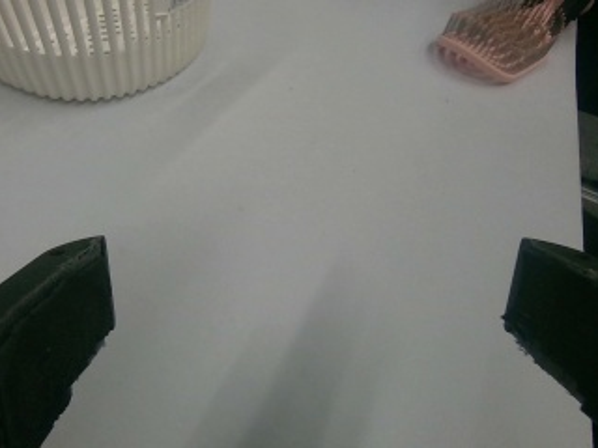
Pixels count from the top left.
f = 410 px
Q1. What's the depth to the spot at column 180, row 187, in m? Roughly is fine. Tell me briefly.
A1. 0.20 meters, roughly.

Q2. I'd like the distance from the camera to the spot at column 71, row 310. Use m. Roughly is fine. Answer in a sentence.
A2. It's 0.07 meters away.

Q3. How distant is the spot at column 391, row 413 from the spot at column 242, row 75, in m? Roughly is fine. Tell me briefly.
A3. Straight line: 0.22 meters.

